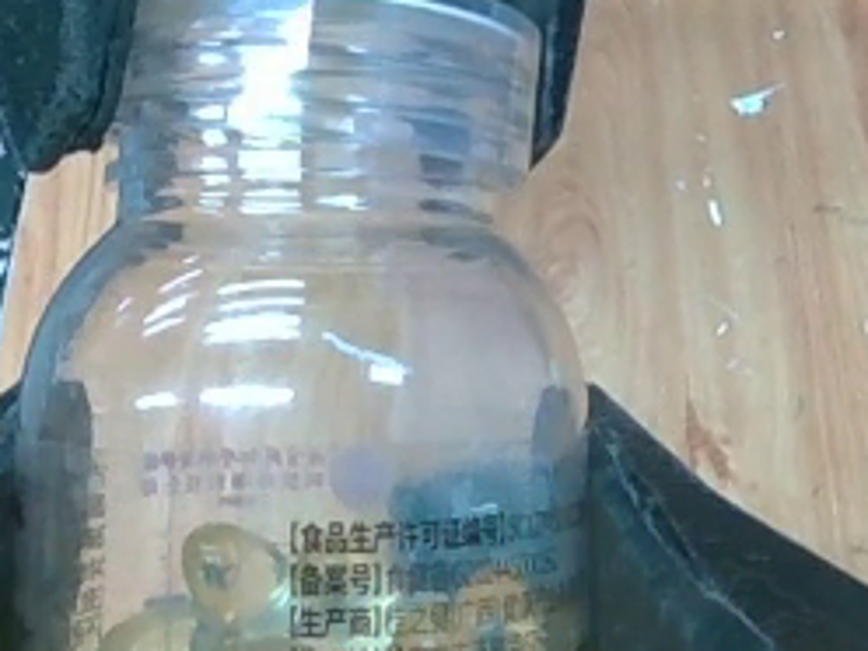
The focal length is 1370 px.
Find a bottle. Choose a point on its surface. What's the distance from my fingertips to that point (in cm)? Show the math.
Where the fingertips would meet: pixel (312, 419), depth ≈ 14.9 cm
Bottle: pixel (299, 561), depth ≈ 9.8 cm
Ahead = object depth − fingertip depth = 9.8 − 14.9 = -5.1 cm
Right of the fingertips ≈ 0.1 cm
Down from the fingertips ≈ 0.4 cm
Straight-line distance = √(ahead² + right² + down²) = √((-5.1)² + 0.1² + 0.4²) = 5.1 cm
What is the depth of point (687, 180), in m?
0.407
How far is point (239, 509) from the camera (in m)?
0.100
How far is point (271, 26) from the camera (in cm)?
10.5
